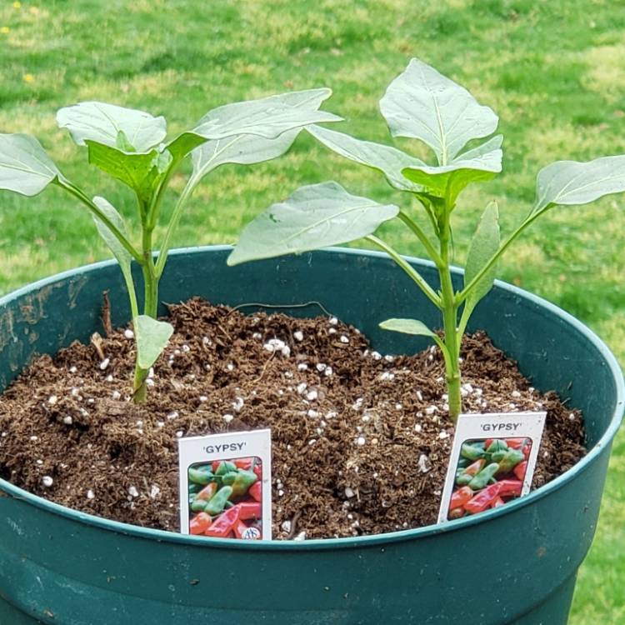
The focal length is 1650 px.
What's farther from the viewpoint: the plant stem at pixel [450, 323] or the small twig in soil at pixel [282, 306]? the small twig in soil
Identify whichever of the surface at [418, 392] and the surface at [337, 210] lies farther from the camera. the surface at [418, 392]
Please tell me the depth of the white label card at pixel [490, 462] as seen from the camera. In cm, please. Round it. 78 centimetres
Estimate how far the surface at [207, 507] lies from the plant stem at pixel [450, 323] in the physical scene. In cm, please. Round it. 15 centimetres
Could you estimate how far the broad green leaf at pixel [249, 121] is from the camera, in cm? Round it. 77 centimetres
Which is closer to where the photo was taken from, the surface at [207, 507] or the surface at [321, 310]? the surface at [207, 507]
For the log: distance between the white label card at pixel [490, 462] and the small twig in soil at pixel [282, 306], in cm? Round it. 26 centimetres
